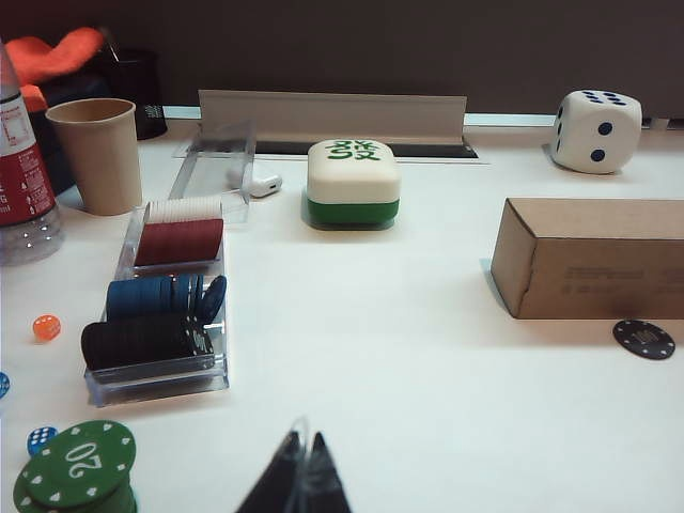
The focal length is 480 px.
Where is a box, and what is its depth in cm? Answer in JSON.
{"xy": [573, 259], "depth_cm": 32.9}
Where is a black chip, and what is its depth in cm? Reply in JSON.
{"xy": [639, 337], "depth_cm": 33.9}
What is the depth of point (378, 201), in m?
0.439
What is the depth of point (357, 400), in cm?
28.5
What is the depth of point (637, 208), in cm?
36.2
